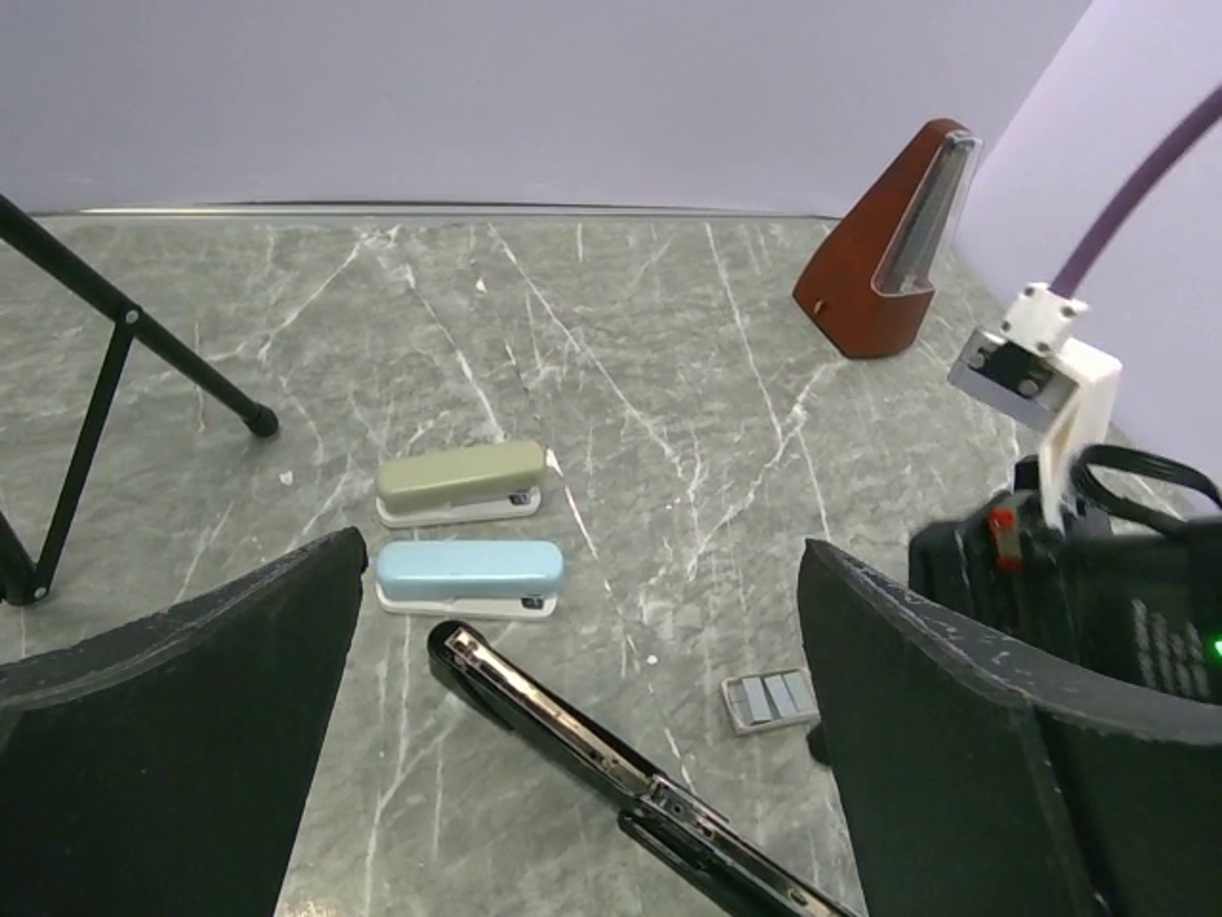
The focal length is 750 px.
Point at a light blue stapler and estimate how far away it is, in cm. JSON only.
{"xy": [426, 577], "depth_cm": 41.5}
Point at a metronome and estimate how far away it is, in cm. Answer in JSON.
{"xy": [863, 287], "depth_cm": 67.8}
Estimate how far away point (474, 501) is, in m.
0.483
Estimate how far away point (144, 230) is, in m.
0.587
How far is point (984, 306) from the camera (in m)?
0.847
